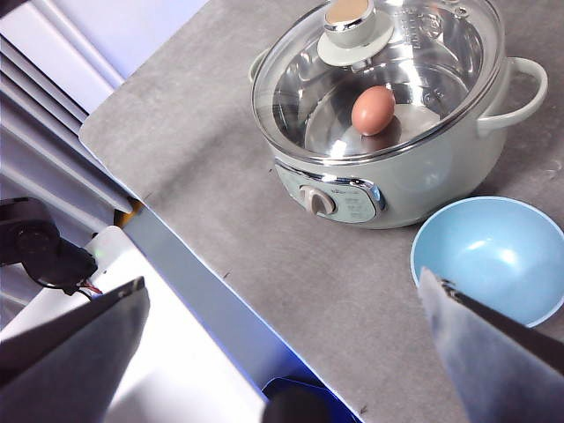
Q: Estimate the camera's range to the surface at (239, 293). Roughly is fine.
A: 47 centimetres
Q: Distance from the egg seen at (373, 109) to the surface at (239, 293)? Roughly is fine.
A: 26 centimetres
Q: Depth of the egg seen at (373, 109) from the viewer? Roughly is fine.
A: 42 centimetres
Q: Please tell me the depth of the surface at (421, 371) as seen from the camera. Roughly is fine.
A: 35 centimetres
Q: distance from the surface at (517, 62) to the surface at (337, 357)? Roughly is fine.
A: 31 centimetres
